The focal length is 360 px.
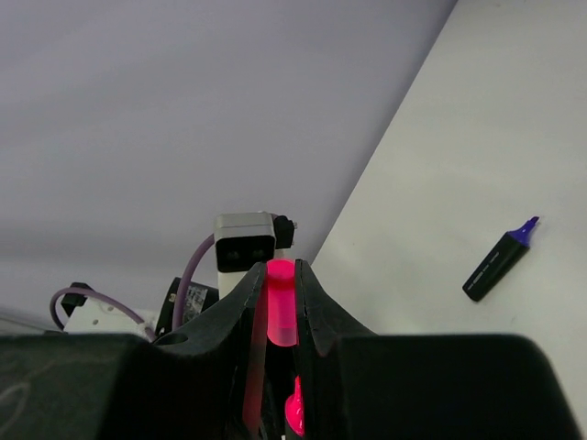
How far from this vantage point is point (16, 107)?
565 mm

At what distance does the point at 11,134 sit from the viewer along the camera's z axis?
0.577 meters

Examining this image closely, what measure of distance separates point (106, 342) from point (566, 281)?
1.175 feet

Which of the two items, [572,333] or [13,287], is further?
[13,287]

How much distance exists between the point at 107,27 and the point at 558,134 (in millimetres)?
629

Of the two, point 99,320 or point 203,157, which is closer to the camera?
point 99,320

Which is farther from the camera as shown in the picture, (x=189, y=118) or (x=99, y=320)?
(x=189, y=118)

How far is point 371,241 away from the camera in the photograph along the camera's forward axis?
58.0cm

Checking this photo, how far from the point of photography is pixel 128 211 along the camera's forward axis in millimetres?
660

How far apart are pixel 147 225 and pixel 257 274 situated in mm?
612

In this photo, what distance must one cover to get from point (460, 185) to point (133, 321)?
0.427m

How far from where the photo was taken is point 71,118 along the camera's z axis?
1.928 feet

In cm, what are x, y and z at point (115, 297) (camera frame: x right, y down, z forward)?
(-35.5, 14.7, 70.9)

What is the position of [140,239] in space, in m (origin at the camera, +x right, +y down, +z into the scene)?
(-0.292, 0.032, 0.683)

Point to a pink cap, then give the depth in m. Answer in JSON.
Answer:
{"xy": [282, 307], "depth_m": 0.151}

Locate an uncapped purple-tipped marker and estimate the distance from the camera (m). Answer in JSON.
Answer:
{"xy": [499, 260], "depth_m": 0.343}

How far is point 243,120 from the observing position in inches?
25.76

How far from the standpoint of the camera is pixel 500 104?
0.446 meters

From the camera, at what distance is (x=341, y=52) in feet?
2.143
